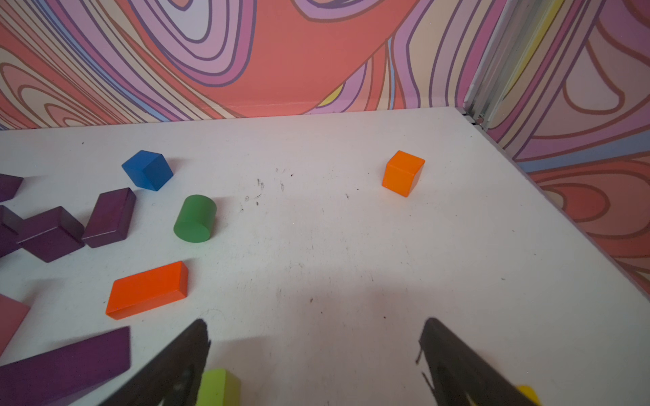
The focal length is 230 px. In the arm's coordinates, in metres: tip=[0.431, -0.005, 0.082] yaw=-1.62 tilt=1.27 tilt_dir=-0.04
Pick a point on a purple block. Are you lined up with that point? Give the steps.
Purple block: pixel (107, 229)
Spot straight below the gripper: (315, 376)
Gap right in the picture ≈ -0.195 m
Gap up in the picture ≈ 0.102 m
Picture right, in the arm's axes = (cos(yaw), sin(yaw)) = (cos(-1.62), sin(-1.62)) = (-0.049, -0.999)
Picture up, in the arm's axes = (-sin(yaw), cos(yaw)) = (0.999, -0.049)
Move = gap right × picture right + gap up × picture up = -0.195 × (-0.049, -0.999) + 0.102 × (0.999, -0.049) = (0.111, 0.190) m
Goal = tip + move = (0.431, -0.005) + (0.111, 0.190) = (0.542, 0.185) m
Distance to move = √(0.111² + 0.190²) = 0.220 m
Lined up (within 0.02 m)? 0.220 ≥ 0.02, so no
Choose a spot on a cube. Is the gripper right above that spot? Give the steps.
Cube: pixel (147, 170)
Spot straight below the gripper: (315, 376)
Gap right in the picture ≈ -0.185 m
Gap up in the picture ≈ 0.168 m
Picture right, in the arm's axes = (cos(yaw), sin(yaw)) = (cos(-1.62), sin(-1.62)) = (-0.049, -0.999)
Picture up, in the arm's axes = (-sin(yaw), cos(yaw)) = (0.999, -0.049)
Move = gap right × picture right + gap up × picture up = -0.185 × (-0.049, -0.999) + 0.168 × (0.999, -0.049) = (0.177, 0.177) m
Goal = tip + move = (0.431, -0.005) + (0.177, 0.177) = (0.608, 0.172) m
Distance to move = √(0.177² + 0.177²) = 0.250 m
Lined up (within 0.02 m)? 0.250 ≥ 0.02, so no
